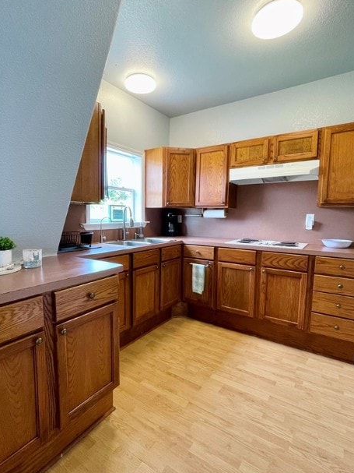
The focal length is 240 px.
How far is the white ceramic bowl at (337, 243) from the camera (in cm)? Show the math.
Opposite edges: (321, 242), (352, 244)
True size ≈ 29.6 cm
Apparent size = √((352 - 321)² + (244 - 242)²) = 31 px
Depth = focal length · true size / apparent size = 240 · 29.6 / 31 = 229.2 cm
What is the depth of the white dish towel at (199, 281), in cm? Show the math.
Opposite edges: (198, 263), (198, 294)
True size ≈ 35.7 cm
Apparent size = 294 - 263 = 31 px
Depth = focal length · true size / apparent size = 240 · 35.7 / 31 = 276.4 cm
